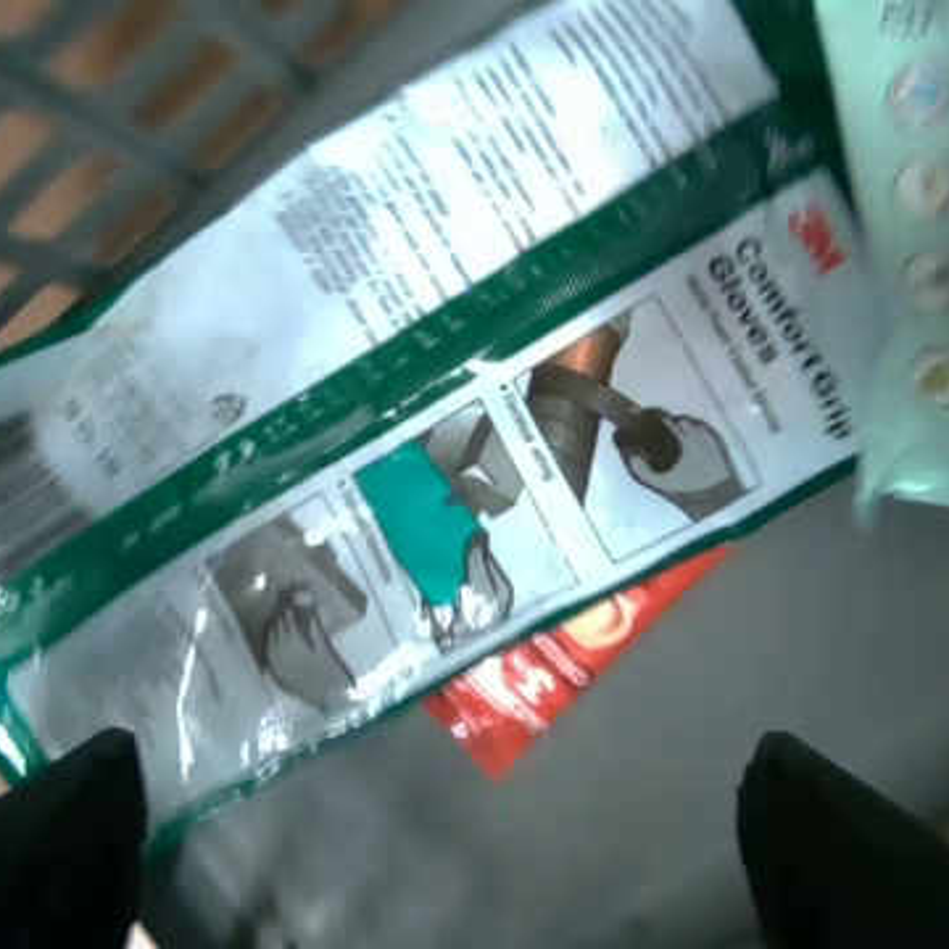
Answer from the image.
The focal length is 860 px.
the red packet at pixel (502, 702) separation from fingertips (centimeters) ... 11.9
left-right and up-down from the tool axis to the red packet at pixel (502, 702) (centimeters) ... 1.7 right, 7.1 down
